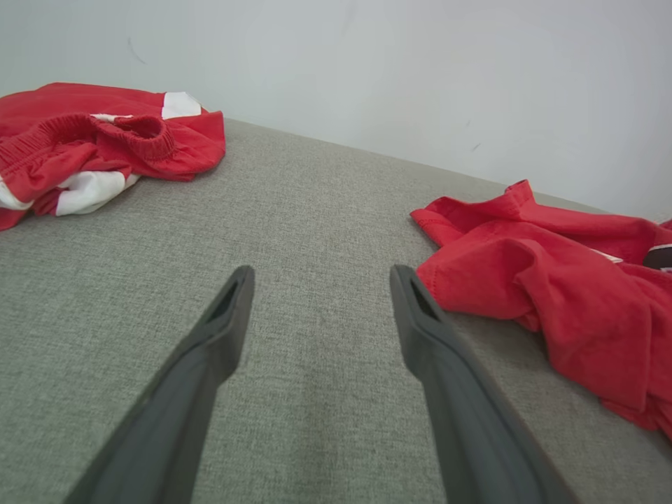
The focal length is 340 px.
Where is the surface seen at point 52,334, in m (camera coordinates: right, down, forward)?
(-0.124, 0.036, 0.140)

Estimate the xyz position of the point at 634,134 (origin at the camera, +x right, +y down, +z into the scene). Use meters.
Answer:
(0.496, -0.195, 0.567)

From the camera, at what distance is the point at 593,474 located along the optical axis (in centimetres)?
16.0

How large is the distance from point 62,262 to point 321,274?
137 millimetres

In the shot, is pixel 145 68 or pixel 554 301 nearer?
pixel 554 301

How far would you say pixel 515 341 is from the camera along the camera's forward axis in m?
0.204

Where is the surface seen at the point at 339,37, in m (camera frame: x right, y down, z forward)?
(0.005, -0.305, 0.473)

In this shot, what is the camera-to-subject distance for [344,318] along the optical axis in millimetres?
183

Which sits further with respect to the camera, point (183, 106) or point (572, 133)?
point (572, 133)

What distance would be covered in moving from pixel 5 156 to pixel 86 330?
10.2cm

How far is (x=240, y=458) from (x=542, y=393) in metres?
0.155

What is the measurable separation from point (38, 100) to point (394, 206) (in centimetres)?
29.7

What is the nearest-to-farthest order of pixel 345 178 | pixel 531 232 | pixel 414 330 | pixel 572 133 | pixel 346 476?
pixel 414 330 < pixel 346 476 < pixel 531 232 < pixel 345 178 < pixel 572 133

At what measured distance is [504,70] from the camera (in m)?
0.505

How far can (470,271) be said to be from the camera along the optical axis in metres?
0.185

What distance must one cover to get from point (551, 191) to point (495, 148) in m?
0.147

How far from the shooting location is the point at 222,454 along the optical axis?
0.417ft

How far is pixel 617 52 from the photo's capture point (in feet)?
1.618

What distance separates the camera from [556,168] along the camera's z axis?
23.59 inches

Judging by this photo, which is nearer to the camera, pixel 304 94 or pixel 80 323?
pixel 80 323

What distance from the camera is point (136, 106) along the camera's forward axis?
27.8 cm

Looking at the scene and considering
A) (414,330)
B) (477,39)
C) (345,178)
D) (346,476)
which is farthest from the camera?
(477,39)

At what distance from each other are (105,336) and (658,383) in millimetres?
265
